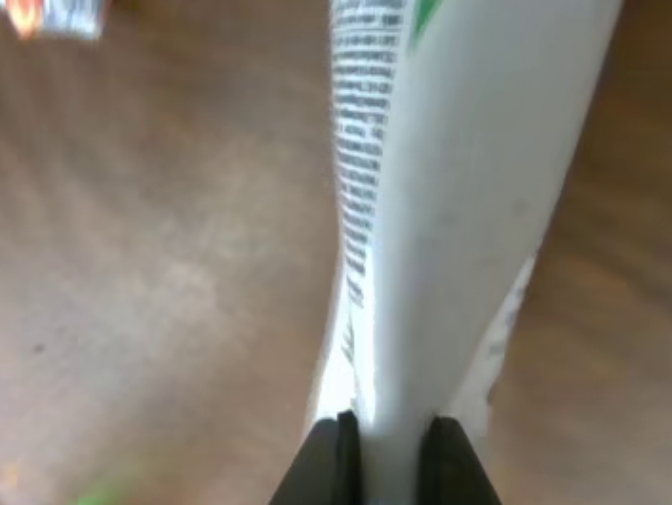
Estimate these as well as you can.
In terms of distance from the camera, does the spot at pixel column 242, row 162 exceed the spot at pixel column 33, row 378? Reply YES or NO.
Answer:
NO
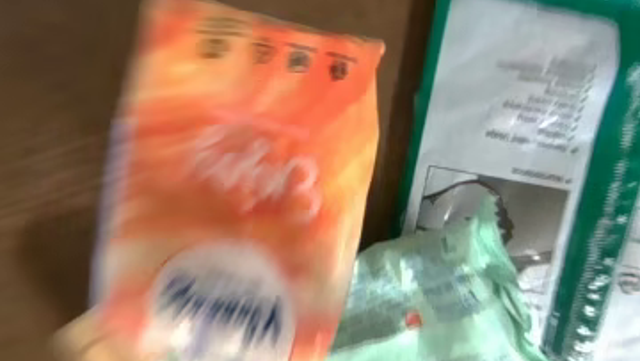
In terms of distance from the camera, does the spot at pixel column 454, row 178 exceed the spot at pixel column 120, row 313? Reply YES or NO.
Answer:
YES
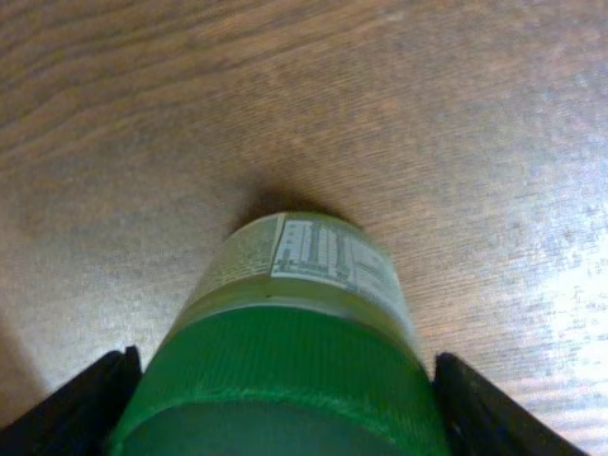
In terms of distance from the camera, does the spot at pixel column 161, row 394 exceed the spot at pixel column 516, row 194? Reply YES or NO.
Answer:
NO
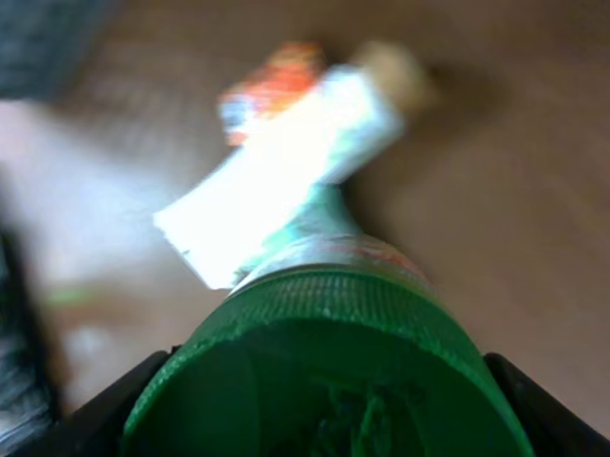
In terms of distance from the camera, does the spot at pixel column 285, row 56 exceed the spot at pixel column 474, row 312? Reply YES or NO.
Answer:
YES
